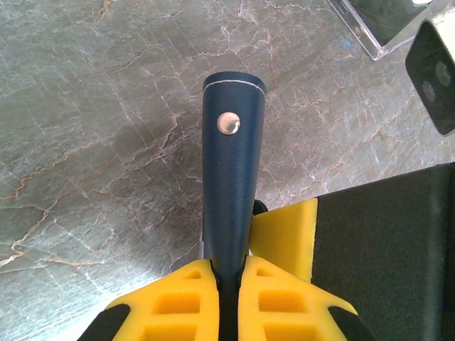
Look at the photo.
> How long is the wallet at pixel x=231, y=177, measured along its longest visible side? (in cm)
Roughly 6.3 centimeters.
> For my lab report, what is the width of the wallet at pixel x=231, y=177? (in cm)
Roughly 1.7 centimeters.
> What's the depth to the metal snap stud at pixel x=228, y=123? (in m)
Roughly 0.083 meters.
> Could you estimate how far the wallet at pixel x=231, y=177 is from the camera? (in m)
Roughly 0.082 meters.
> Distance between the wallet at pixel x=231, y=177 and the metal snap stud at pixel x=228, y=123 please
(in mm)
Roughly 16 millimeters.
